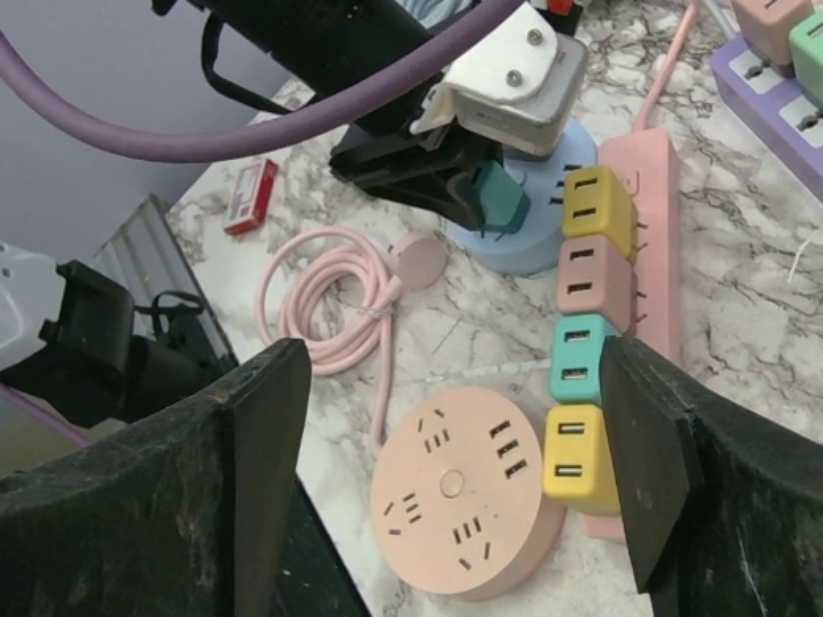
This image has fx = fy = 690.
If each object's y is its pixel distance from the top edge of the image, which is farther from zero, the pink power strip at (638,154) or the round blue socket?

The round blue socket.

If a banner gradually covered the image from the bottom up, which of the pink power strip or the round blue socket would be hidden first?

The round blue socket.

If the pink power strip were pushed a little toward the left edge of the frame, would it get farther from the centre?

No.

